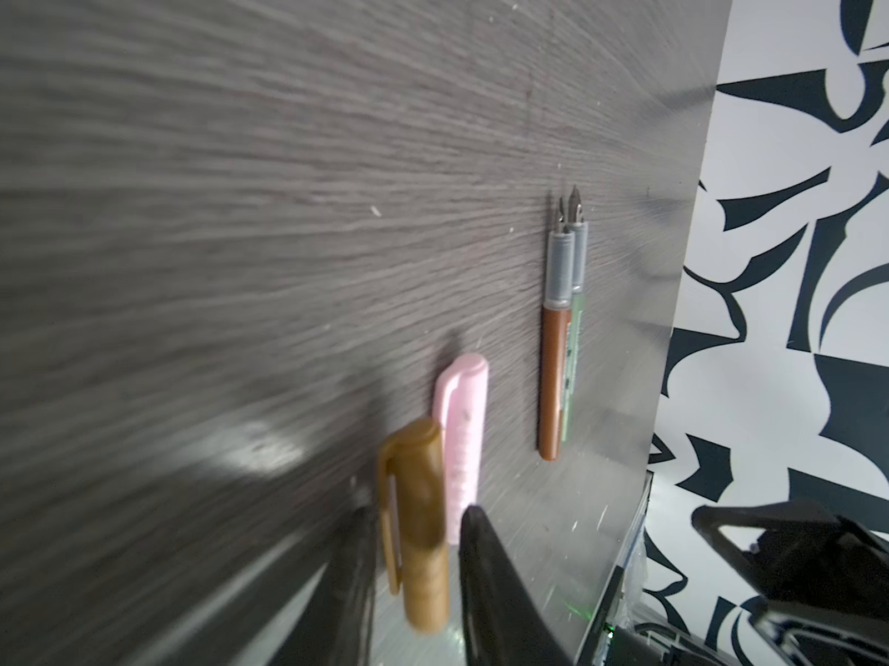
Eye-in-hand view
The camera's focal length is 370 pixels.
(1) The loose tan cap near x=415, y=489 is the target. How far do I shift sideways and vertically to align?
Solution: right 0.0 in / up 0.4 in
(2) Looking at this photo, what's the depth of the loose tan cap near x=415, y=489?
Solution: 3.6 in
